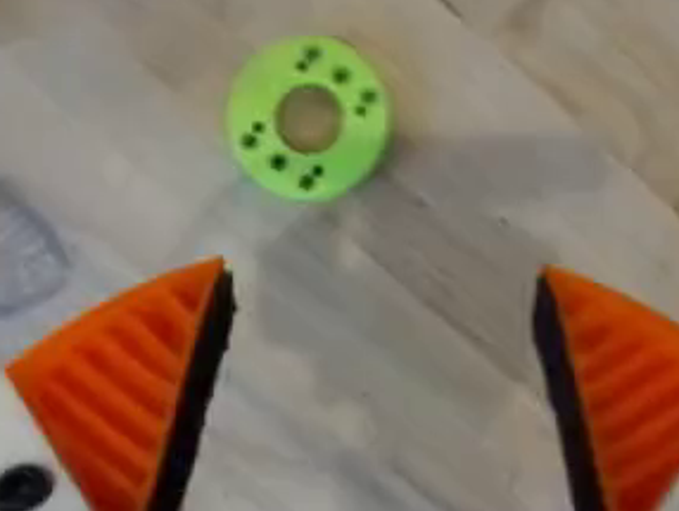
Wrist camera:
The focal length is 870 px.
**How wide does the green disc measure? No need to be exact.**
4 inches

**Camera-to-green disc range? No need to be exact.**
19 inches

